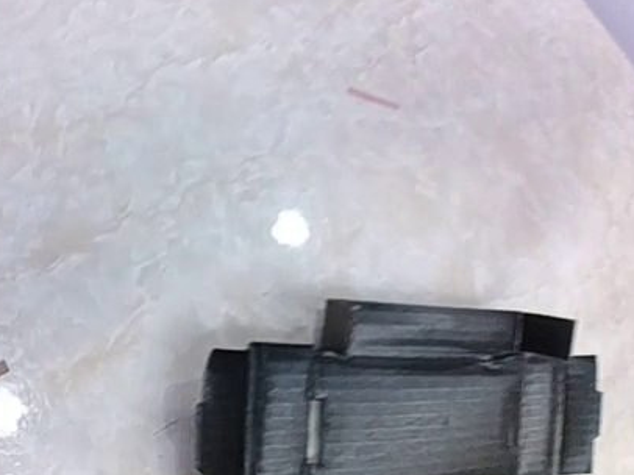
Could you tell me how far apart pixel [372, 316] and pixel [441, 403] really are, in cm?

6.6 cm

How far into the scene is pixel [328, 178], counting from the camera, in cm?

29.9 cm

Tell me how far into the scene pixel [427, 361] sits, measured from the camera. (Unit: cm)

27.1 cm

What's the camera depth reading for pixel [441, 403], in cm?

27.4 cm

